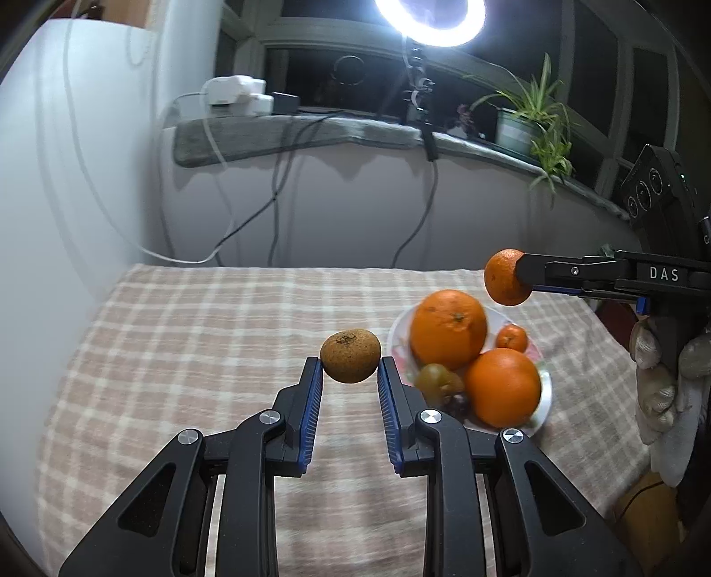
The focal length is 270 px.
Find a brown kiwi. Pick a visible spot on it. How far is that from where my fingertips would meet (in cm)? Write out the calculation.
Where the fingertips would meet: at (350, 366), depth ≈ 13.1 cm
Brown kiwi: at (350, 355), depth ≈ 11.6 cm
Ahead = object depth - fingertip depth = 11.6 - 13.1 = -1.5 cm
Right of the fingertips ≈ 0.0 cm
Down from the fingertips ≈ -0.9 cm
Distance = √(ahead² + right² + down²) = √((-1.5)² + 0.0² + (-0.9)²) = 1.7 cm
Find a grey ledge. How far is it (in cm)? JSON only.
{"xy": [289, 132], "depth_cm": 38.0}
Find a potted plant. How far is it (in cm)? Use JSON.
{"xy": [528, 119], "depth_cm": 42.3}
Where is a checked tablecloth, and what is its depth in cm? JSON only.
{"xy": [200, 337], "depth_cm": 25.5}
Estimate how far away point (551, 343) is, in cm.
30.6
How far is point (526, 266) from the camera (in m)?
0.143
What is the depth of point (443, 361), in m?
0.225
